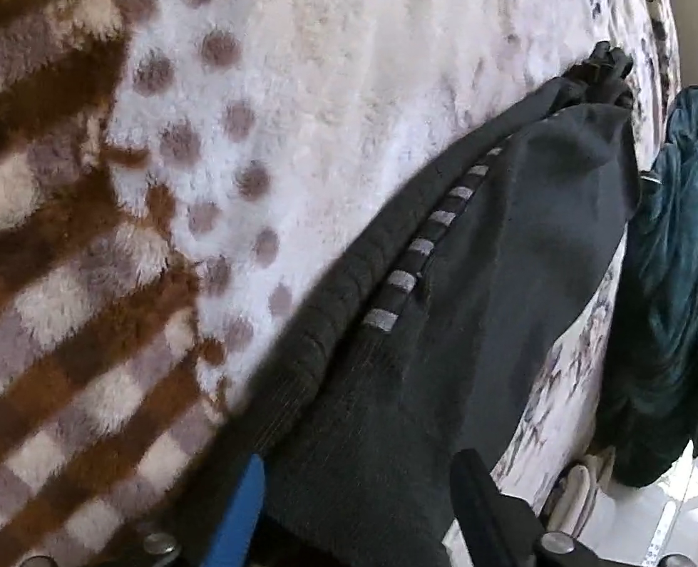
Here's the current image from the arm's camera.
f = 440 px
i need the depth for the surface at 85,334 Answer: around 99 mm
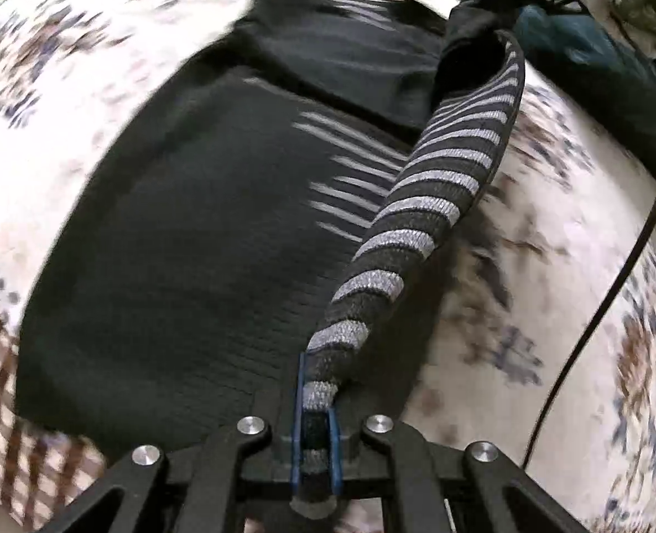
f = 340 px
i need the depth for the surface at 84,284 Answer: around 210 mm
